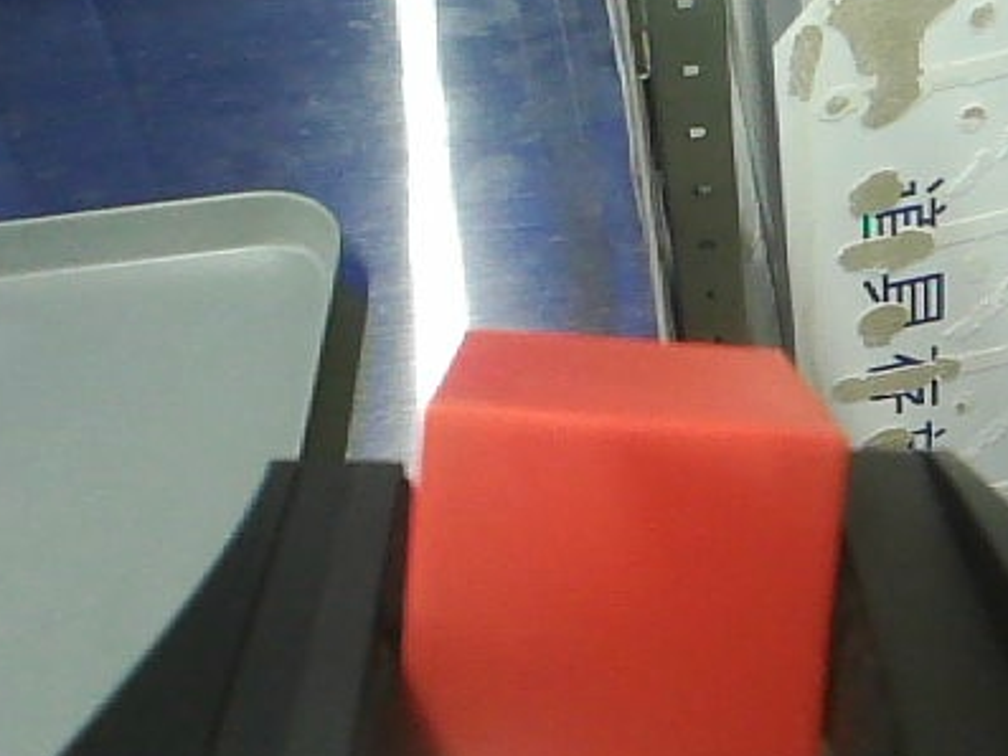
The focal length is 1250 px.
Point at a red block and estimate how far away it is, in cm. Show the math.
Position in the image: (628, 508)
Opposite edges: (408, 566), (831, 601)
Size in pixels = sqrt((831 - 408)**2 + (601 - 566)**2) = 424 px
True size ~ 3.2 cm
Depth = focal length * true size / size in pixels = 1250 * 3.2 / 424 = 9.4 cm
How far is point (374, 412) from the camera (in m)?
0.36
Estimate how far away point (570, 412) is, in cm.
9.3
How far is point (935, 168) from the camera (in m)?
0.94
